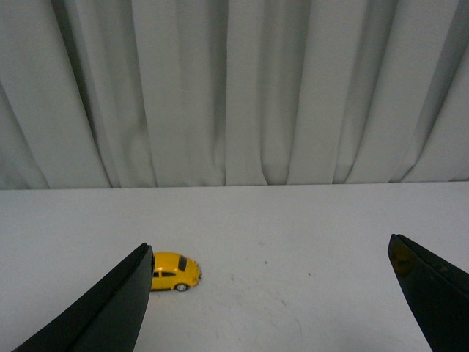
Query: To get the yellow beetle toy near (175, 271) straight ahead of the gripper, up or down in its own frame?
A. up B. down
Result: B
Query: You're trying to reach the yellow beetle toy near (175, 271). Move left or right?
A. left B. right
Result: A
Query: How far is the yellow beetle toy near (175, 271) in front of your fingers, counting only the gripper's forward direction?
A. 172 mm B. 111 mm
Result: A
